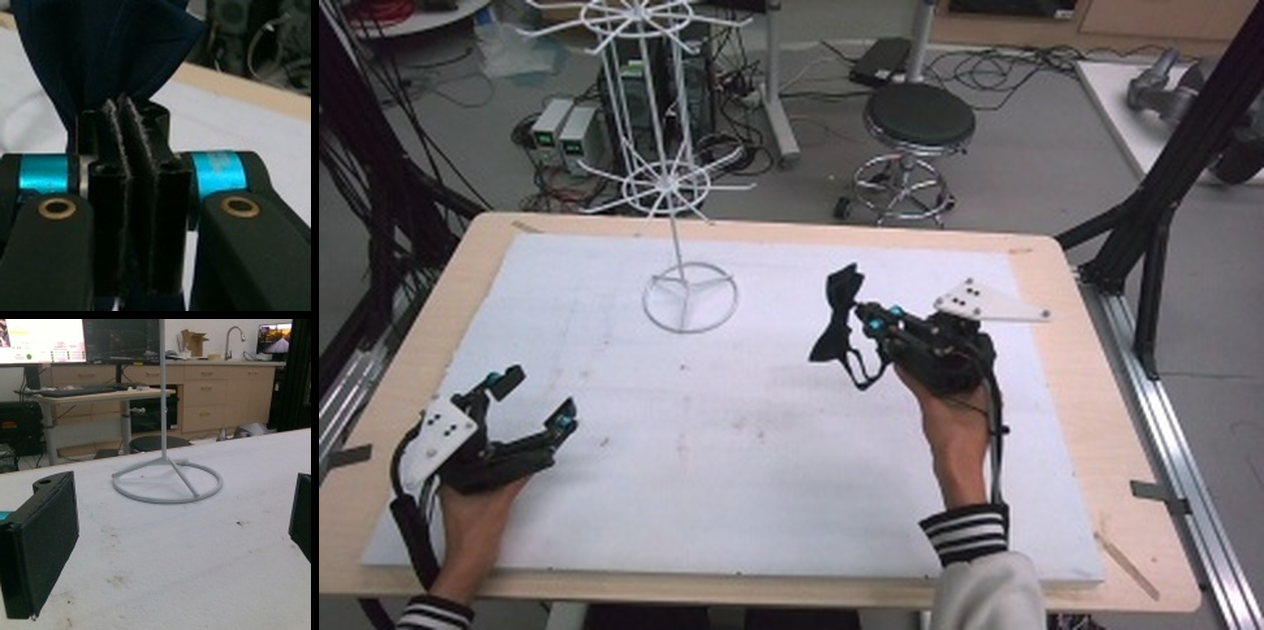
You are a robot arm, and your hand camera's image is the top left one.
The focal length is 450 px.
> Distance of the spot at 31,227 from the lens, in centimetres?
6.4 cm.
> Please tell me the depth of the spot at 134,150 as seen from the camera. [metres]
0.092 m.
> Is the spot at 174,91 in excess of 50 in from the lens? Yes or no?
No.
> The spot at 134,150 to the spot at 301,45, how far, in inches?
70.8 in.
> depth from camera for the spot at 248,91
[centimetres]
49.6 cm.
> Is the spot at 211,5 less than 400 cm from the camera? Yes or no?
Yes.
